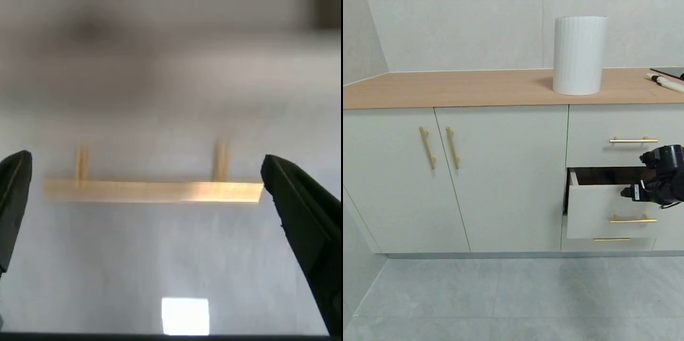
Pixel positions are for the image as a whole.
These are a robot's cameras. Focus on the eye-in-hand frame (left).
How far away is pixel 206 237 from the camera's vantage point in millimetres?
296

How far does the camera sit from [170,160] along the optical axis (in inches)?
11.86

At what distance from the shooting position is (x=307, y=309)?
0.979 feet

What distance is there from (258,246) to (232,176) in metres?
0.069

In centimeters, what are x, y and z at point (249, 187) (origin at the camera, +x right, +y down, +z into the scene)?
(7.3, 1.6, 30.6)

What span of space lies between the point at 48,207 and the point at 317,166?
259 mm

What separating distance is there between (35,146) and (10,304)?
150 millimetres

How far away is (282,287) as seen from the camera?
298mm

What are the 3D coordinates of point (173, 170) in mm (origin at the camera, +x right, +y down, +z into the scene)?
(2, 1, 301)

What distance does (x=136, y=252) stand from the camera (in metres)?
0.287

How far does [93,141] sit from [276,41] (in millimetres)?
182

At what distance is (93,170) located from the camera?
0.290 m

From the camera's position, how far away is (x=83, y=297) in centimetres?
27.6

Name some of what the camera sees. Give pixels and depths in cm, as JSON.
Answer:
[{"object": "brass bar handle", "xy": [150, 192], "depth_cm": 29.4}]

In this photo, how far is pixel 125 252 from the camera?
0.937 ft
